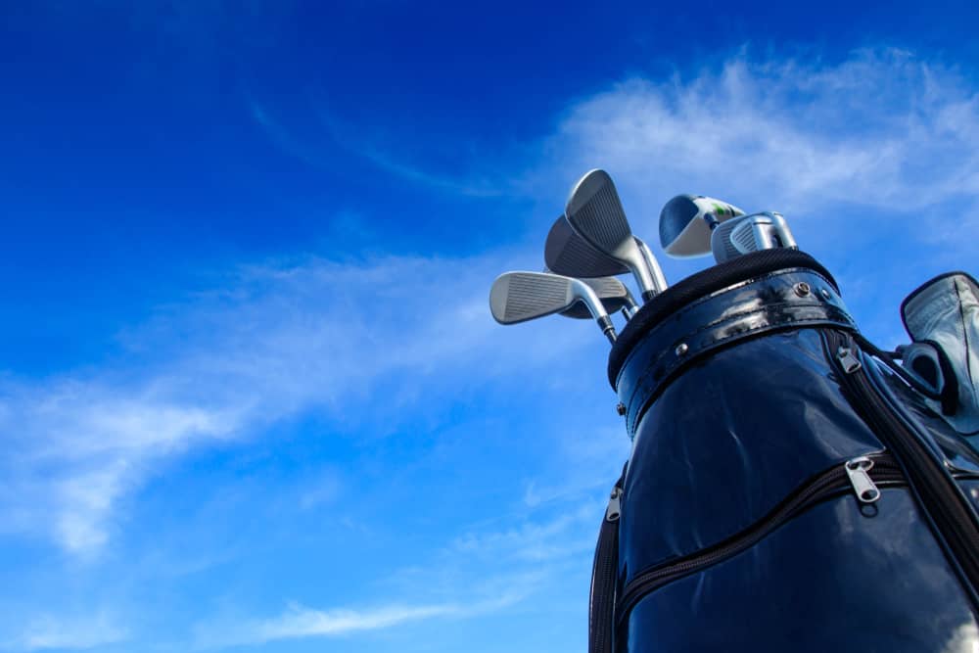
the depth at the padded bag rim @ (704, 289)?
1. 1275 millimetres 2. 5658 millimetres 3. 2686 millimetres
1. 1275 millimetres
